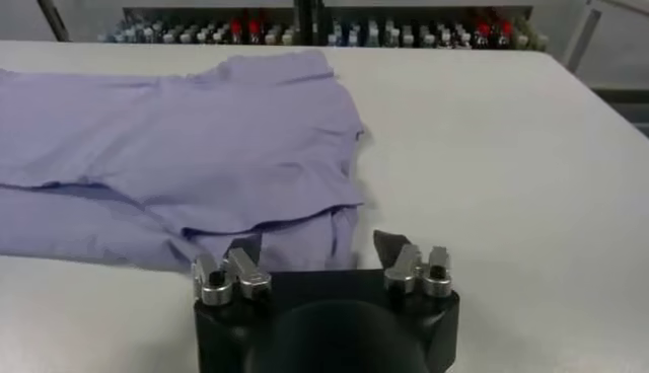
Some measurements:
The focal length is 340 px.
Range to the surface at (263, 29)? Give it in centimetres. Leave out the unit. 140
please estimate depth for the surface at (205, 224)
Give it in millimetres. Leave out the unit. 267
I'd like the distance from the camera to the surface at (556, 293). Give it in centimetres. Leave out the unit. 22
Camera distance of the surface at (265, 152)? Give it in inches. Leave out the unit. 13
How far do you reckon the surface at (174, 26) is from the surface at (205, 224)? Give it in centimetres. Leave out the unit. 156
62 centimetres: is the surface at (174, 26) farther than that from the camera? yes
